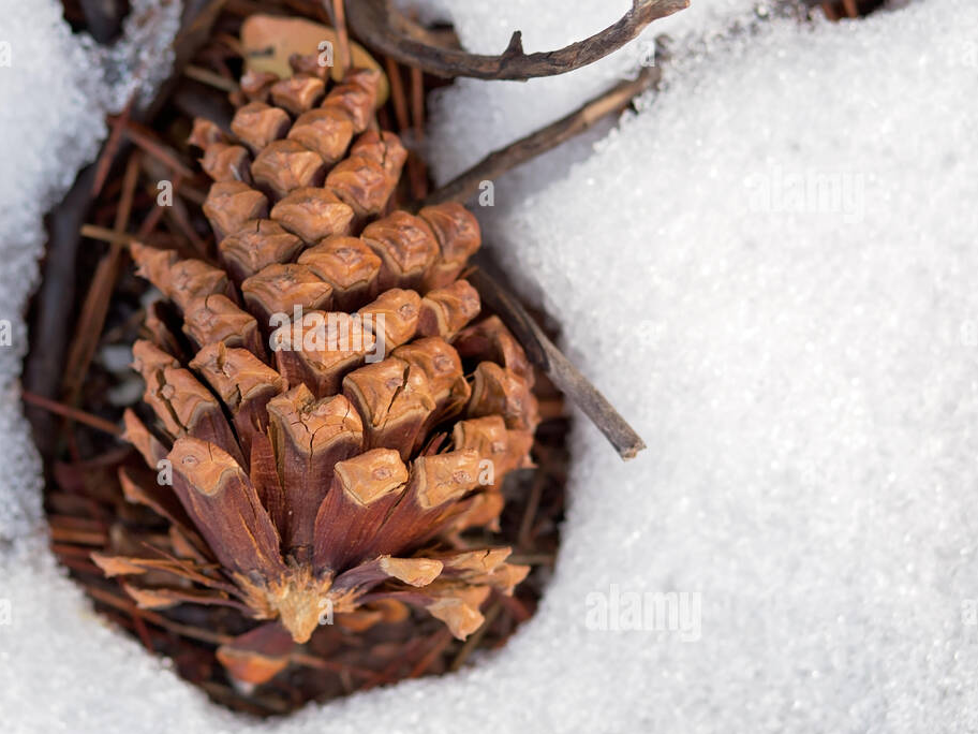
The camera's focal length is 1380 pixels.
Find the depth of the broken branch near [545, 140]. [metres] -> The camera is 0.255m from the broken branch near [545, 140].
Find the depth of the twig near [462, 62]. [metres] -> The camera is 0.241m from the twig near [462, 62].
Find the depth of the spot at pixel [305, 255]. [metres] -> The camera is 0.216m from the spot at pixel [305, 255].
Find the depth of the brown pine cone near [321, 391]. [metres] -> The camera is 0.214m from the brown pine cone near [321, 391].
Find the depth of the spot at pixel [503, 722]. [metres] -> The camera is 0.276m from the spot at pixel [503, 722].
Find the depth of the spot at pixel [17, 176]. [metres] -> The camera is 0.269m from the spot at pixel [17, 176].
